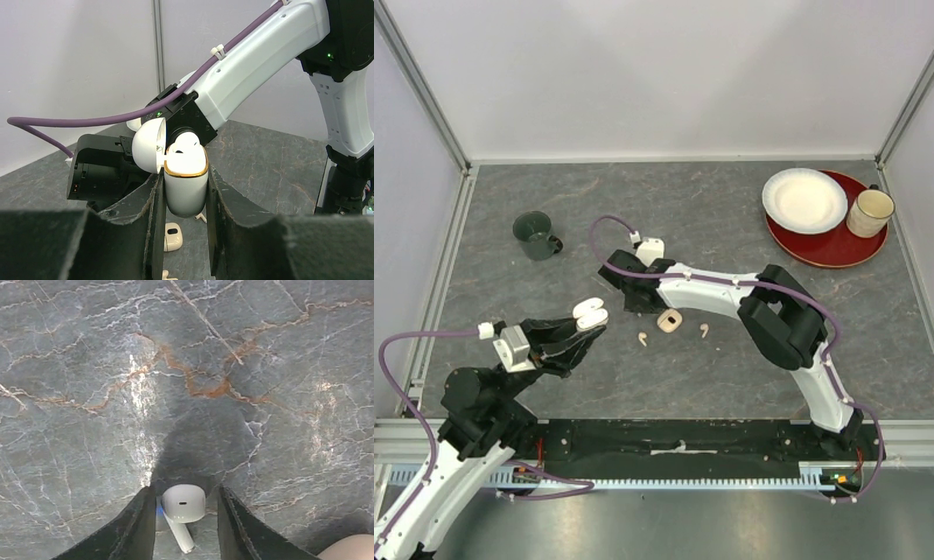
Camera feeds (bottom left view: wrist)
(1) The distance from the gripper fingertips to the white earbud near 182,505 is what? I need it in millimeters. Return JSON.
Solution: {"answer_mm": 5}
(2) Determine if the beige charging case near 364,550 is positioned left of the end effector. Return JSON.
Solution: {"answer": false}
